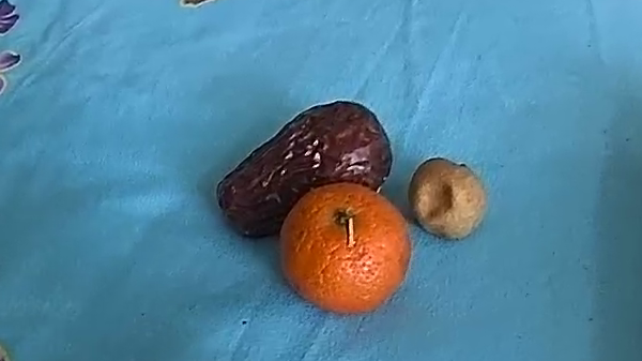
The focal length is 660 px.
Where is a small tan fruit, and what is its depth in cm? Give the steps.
Location: (446, 193)
Endpoints: (435, 234), (458, 164)
Span in the image = sqrt((458 - 435)^2 + (234 - 164)^2) = 74 px
Actual span ≈ 2.2 cm
Depth = focal length * actual span / span in the image = 660 * 2.2 / 74 = 19.6 cm
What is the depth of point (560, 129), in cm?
21.4
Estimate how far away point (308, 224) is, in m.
0.17
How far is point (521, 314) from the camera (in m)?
0.17
